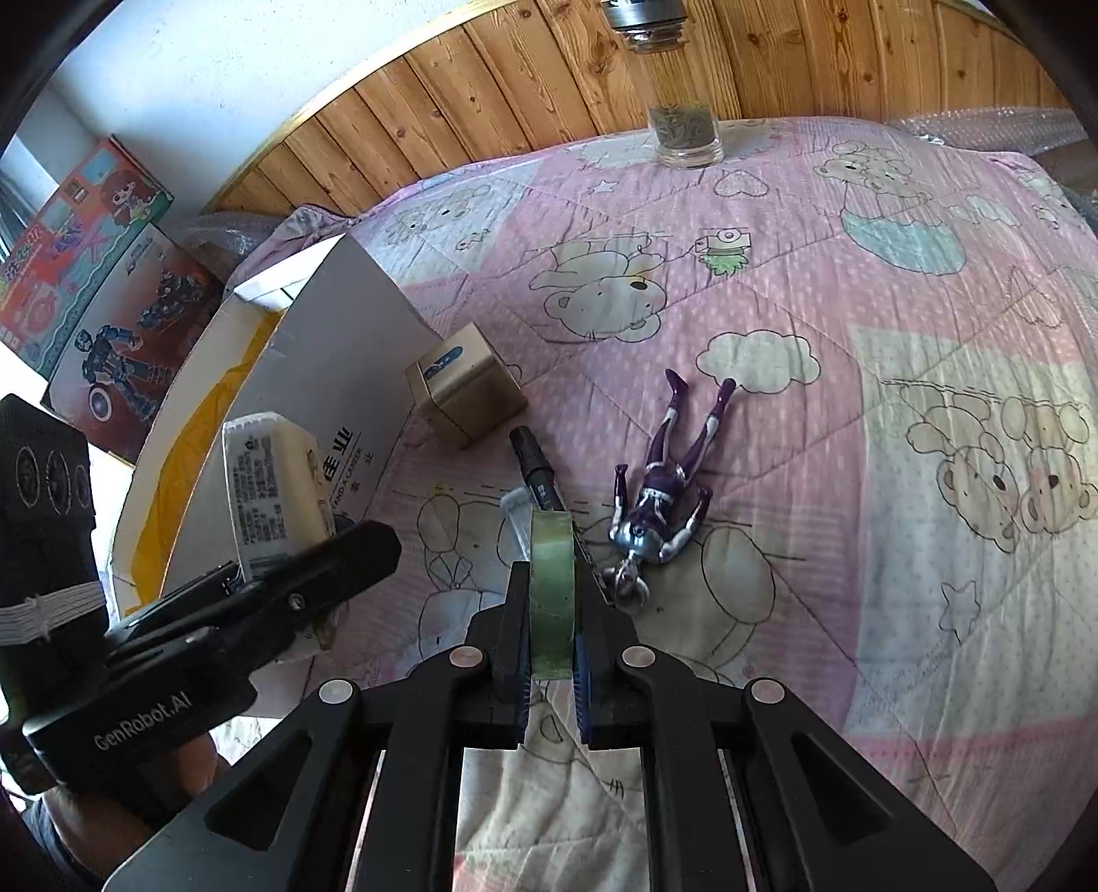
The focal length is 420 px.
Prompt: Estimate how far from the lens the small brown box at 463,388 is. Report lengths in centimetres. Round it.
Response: 22 cm

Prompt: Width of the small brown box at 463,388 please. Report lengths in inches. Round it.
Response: 2 in

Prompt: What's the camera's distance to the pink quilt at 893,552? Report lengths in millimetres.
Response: 137 mm

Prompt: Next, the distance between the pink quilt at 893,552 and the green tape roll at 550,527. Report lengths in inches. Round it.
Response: 6 in

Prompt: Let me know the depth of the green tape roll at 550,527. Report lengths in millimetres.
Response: 109 mm

